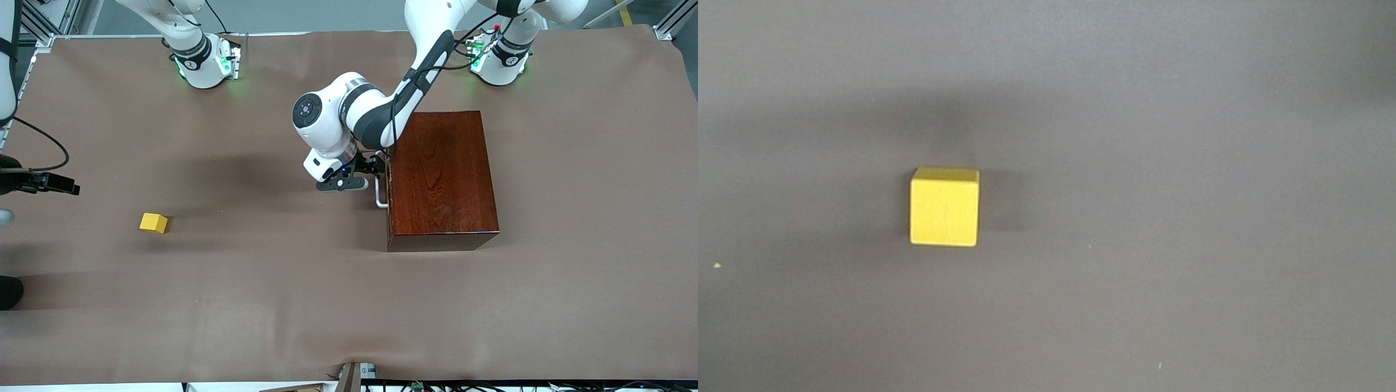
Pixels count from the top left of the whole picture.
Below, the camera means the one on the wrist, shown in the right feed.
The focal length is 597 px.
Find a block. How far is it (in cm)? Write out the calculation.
Pixel: (944, 206)
Edges: (909, 206), (980, 206)
Size in the image = 980 - 909 = 71 px
True size ≈ 5.2 cm
Distance from the camera = focal length · true size / size in the image = 597 · 5.2 / 71 = 43.7 cm
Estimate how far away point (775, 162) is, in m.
0.475
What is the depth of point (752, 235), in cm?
49.2
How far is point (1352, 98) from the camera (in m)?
0.461
